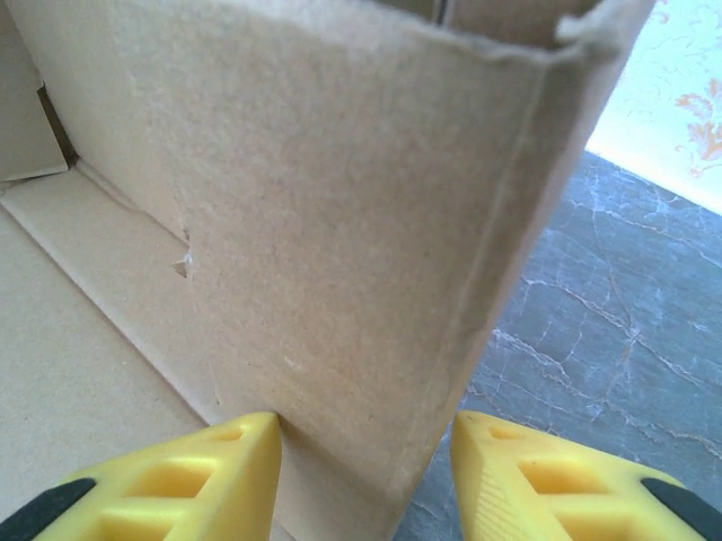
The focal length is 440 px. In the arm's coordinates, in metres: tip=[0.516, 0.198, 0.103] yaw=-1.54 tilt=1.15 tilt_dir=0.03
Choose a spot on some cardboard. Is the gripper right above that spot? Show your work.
Cardboard: at (357, 163)
Spot straight below the gripper: (367, 432)
Error right in the image ≈ -0.002 m
Error up in the image ≈ 0.013 m
Image right, in the arm's axes = (cos(yaw), sin(yaw)) = (cos(-1.54), sin(-1.54)) = (0.031, -1.000)
Image up, in the arm's axes = (-sin(yaw), cos(yaw)) = (1.000, 0.031)
Move = error right * image right + error up * image up = -0.002 * (0.031, -1.000) + 0.013 * (1.000, 0.031) = (0.013, 0.002) m
Goal = tip + move = (0.516, 0.198) + (0.013, 0.002) = (0.529, 0.200) m
Distance to move = sqrt(0.013^2 + 0.002^2) = 0.013 m
Lined up (within 0.02 m)? 0.013 < 0.02, so yes
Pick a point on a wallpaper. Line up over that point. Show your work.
Wallpaper: at (658, 130)
Spot straight below the gripper: (367, 432)
Error right in the image ≈ 0.180 m
Error up in the image ≈ 0.206 m
Image right, in the arm's axes = (cos(yaw), sin(yaw)) = (cos(-1.54), sin(-1.54)) = (0.031, -1.000)
Image up, in the arm's axes = (-sin(yaw), cos(yaw)) = (1.000, 0.031)
Move = error right * image right + error up * image up = 0.180 * (0.031, -1.000) + 0.206 * (1.000, 0.031) = (0.212, -0.174) m
Goal = tip + move = (0.516, 0.198) + (0.212, -0.174) = (0.728, 0.024) m
Distance to move = sqrt(0.212^2 + (-0.174)^2) = 0.274 m
Lined up before moving (within 0.02 m)? 0.274 >= 0.02, so no
